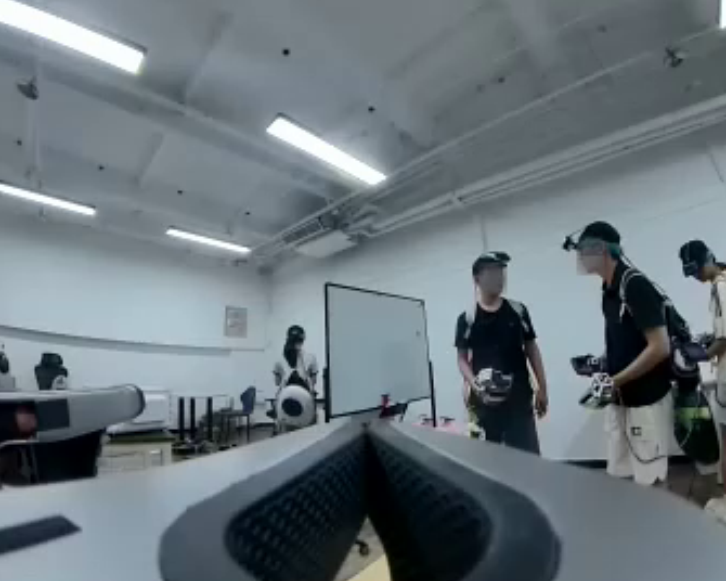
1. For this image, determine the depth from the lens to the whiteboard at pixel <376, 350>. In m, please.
2.60
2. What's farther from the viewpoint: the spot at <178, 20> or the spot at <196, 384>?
spot at <196, 384>
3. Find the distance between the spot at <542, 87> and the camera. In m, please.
3.02
